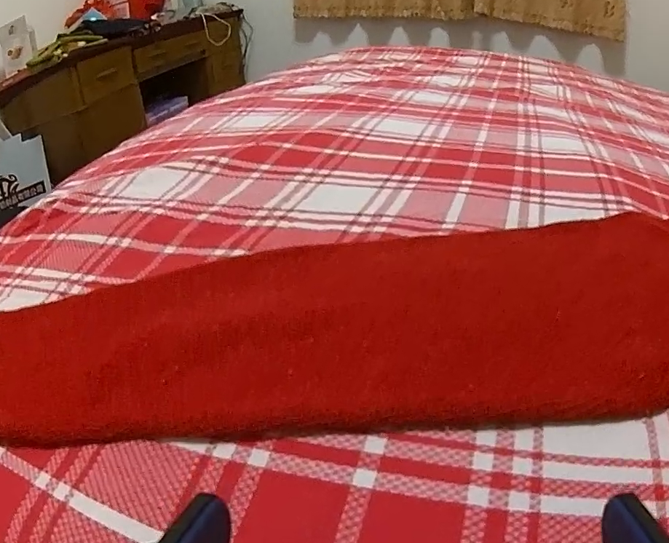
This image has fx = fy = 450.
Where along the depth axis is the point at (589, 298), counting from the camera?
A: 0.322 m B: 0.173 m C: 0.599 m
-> B: 0.173 m
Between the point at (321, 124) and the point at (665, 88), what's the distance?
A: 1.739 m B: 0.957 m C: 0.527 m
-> A: 1.739 m
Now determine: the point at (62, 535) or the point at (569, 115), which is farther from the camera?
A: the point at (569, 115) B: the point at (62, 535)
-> A: the point at (569, 115)
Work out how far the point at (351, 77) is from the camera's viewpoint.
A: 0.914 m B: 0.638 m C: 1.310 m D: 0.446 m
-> B: 0.638 m
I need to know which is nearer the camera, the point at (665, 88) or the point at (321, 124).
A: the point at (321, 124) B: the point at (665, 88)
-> A: the point at (321, 124)
